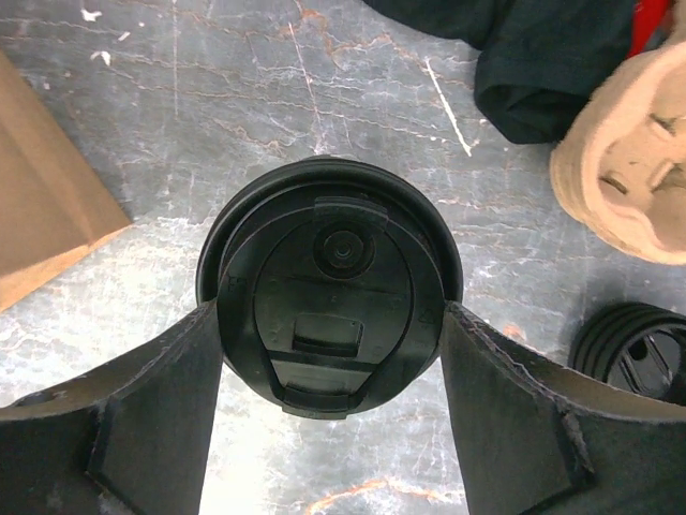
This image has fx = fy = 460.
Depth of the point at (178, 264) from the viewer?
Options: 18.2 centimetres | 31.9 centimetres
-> 31.9 centimetres
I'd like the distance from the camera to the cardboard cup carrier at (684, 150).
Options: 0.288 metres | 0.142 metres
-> 0.288 metres
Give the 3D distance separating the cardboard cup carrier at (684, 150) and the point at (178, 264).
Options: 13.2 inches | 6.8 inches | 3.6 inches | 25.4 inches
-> 13.2 inches
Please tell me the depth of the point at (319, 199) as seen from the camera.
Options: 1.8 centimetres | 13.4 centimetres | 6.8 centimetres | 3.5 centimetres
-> 13.4 centimetres
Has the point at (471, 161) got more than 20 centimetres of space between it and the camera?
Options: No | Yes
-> Yes
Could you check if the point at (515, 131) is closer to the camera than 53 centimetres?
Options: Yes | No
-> Yes
